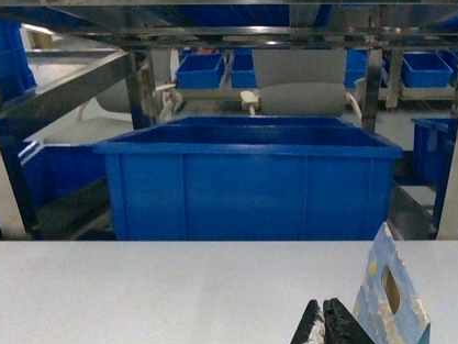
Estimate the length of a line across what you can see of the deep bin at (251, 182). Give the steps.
Real size ≈ 43.7 cm
Opposite edges: (109, 182), (390, 182)
Size in pixels = 390 − 109 = 281 px
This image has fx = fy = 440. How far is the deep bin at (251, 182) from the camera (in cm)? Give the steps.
Depth = focal length × real size ÷ size in pixels = 440 × 43.7 ÷ 281 = 68.4 cm
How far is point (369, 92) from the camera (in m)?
1.195
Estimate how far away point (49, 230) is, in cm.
79.3
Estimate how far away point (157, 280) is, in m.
0.564
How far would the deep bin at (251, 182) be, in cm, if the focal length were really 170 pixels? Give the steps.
Depth = focal length × real size ÷ size in pixels = 170 × 43.7 ÷ 281 = 26.4 cm
